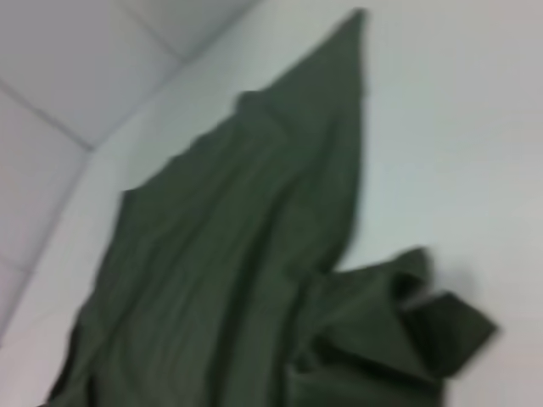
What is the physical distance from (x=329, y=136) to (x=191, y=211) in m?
0.246

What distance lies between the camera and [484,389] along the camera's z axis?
0.268 metres

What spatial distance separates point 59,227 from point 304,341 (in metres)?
0.978

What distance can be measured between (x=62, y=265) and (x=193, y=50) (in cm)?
54.6

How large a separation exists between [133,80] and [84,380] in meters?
0.810

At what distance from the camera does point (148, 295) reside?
24.97 inches

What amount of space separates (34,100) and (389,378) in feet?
4.088

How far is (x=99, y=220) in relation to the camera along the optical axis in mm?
998

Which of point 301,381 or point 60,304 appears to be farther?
point 60,304

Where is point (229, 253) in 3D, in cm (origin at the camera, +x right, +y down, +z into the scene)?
(-5.0, 5.0, 54.6)

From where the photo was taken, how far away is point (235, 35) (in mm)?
1074

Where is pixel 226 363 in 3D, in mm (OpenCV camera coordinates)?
(-41, 133, 434)

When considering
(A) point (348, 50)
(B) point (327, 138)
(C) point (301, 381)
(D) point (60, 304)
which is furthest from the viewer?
(D) point (60, 304)

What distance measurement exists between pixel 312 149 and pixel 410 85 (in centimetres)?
11.8

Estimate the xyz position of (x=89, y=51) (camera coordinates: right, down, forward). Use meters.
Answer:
(-0.428, -0.355, 1.189)

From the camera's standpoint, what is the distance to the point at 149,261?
691 mm

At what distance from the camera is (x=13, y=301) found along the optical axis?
3.576 feet

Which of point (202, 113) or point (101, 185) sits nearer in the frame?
point (202, 113)

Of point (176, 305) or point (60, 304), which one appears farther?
point (60, 304)

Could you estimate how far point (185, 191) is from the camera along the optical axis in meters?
0.753

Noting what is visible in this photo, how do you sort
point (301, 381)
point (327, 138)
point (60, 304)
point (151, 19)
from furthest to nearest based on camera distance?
point (151, 19) → point (60, 304) → point (327, 138) → point (301, 381)

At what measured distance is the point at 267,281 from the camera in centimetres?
46.2

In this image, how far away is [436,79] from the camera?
45.7cm
